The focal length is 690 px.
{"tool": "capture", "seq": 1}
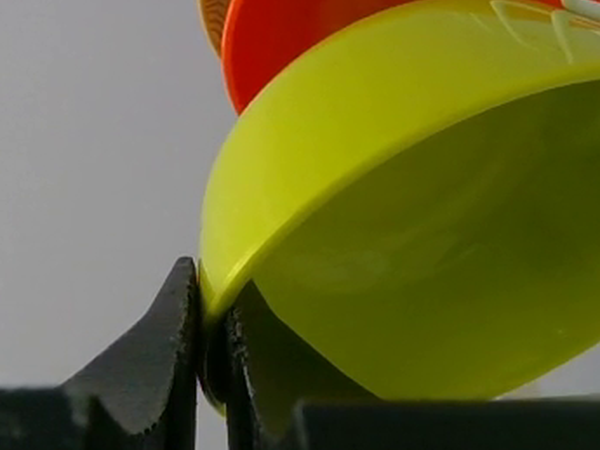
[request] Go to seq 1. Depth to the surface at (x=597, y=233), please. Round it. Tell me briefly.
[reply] About 17 centimeters from the camera.
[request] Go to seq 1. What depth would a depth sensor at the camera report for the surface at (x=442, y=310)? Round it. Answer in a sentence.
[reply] Its depth is about 19 centimeters.
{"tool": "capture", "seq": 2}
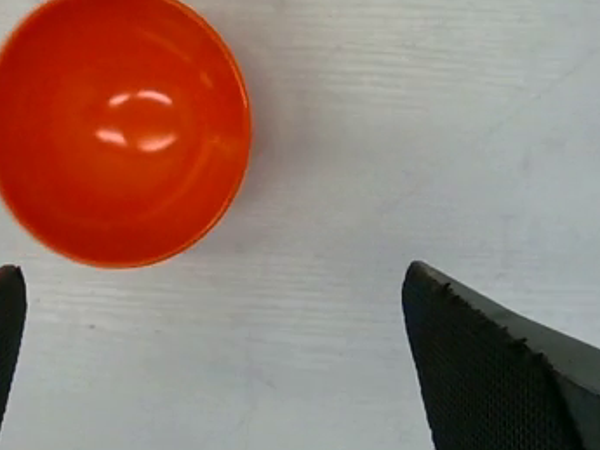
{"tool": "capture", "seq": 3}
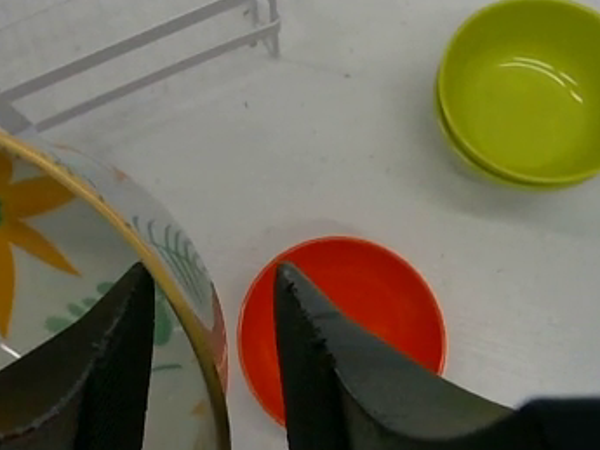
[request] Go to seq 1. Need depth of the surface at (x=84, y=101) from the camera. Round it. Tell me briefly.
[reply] Depth: 49 centimeters.
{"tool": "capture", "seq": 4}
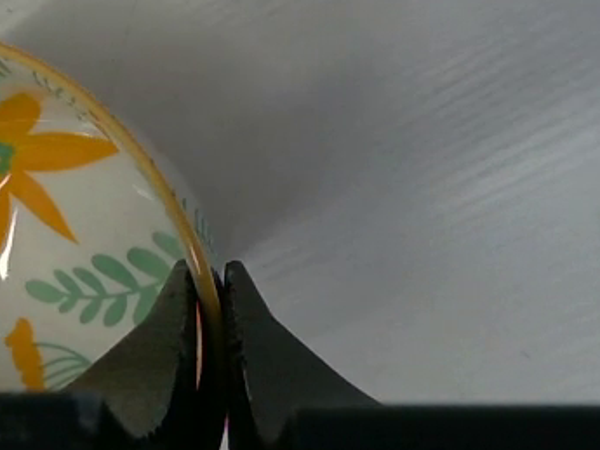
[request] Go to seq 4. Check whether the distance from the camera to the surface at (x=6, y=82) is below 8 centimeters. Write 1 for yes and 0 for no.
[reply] 0
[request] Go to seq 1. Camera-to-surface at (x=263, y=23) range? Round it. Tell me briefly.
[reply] Roughly 18 centimeters from the viewpoint.
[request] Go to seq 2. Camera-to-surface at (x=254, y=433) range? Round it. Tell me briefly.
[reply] Depth: 34 centimeters.
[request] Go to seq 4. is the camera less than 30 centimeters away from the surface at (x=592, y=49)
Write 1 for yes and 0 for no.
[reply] 1
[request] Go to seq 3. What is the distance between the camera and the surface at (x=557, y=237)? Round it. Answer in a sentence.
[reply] It's roughly 46 centimeters from the lens.
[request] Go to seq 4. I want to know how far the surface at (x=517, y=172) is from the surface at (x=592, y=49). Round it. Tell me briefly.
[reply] Around 4 centimeters.
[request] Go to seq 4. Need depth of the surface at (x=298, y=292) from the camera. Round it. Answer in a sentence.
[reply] That's 21 centimeters.
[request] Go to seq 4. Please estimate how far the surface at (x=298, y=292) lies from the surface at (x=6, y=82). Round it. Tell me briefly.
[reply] Approximately 10 centimeters.
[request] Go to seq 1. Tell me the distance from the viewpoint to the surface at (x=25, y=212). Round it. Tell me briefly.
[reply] Somewhere near 48 centimeters.
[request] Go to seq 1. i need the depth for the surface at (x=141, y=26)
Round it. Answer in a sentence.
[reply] The camera is 49 centimeters from the surface at (x=141, y=26).
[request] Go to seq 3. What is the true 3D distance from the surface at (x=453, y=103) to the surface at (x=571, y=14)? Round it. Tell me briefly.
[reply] Best guess: 8 centimeters.
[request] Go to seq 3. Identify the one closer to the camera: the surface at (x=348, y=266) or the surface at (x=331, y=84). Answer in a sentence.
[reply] I'd say the surface at (x=348, y=266).
